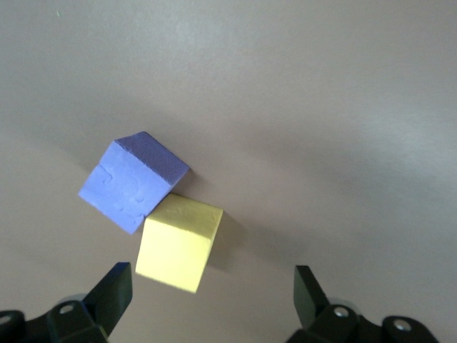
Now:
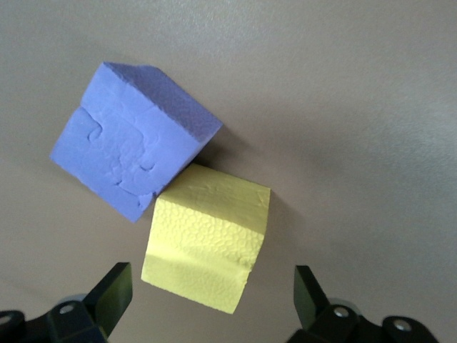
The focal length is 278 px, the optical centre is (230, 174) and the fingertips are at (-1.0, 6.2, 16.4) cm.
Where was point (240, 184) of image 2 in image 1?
[202, 207]
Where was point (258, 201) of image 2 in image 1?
[212, 218]
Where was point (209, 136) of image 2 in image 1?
[178, 179]
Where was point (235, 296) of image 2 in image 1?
[196, 281]
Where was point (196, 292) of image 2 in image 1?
[170, 279]
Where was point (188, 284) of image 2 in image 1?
[165, 274]
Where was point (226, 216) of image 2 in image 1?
[188, 229]
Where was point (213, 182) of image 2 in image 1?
[183, 206]
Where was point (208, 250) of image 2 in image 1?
[178, 251]
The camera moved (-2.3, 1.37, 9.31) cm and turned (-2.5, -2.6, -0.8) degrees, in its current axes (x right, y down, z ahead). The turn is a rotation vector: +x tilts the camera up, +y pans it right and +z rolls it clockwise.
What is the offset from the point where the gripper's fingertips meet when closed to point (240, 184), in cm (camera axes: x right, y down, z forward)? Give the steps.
Same point in image 1: (202, 207)
Lens distortion: small
Without the rotation = (202, 207) rotated by (2.5, 2.6, 0.8) degrees = (214, 194)
Disparity in x = 214 - 240 = -26 px
Pixels from centre = 214 - 230 = -16 px
Depth = (focal length * move right - pixels from centre * move ahead) / disparity = (278 * (-2.3) - (-16) * 9.31) / (-26) = (-639.4 - (-148.96)) / (-26) = -490.44 / (-26) = 18.9 cm
Right of the camera = (x - centre x) * depth / focal length = (240 - 230) * 18.9 / 278 = 0.7 cm
Down from the camera = (y - centre y) * depth / focal length = (184 - 174) * 18.9 / 278 = 0.7 cm
From the fingertips = (right, down, depth) - fingertips = (0.7, 0.7, 18.9) - (-1.0, 6.2, 16.4) = (1.7, -5.5, 2.5) cm
Would closing now pinch that exact spot? no
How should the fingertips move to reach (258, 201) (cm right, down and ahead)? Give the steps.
Same point in image 1: (212, 218)
Lens distortion: small
Without the rotation = (212, 218) rotated by (2.5, 2.6, 0.8) degrees = (224, 205)
Disparity in x = 224 - 258 = -34 px
Pixels from centre = 224 - 230 = -6 px
Depth = (focal length * move right - pixels from centre * move ahead) / disparity = (278 * (-2.3) - (-6) * 9.31) / (-34) = (-639.4 - (-55.86)) / (-34) = -583.54 / (-34) = 17.2 cm
Right of the camera = (x - centre x) * depth / focal length = (258 - 230) * 17.2 / 278 = 1.7 cm
Down from the camera = (y - centre y) * depth / focal length = (201 - 174) * 17.2 / 278 = 1.7 cm
From the fingertips = (right, down, depth) - fingertips = (1.7, 1.7, 17.2) - (-1.0, 6.2, 16.4) = (2.7, -4.5, 0.8) cm
Would closing now pinch that exact spot? no
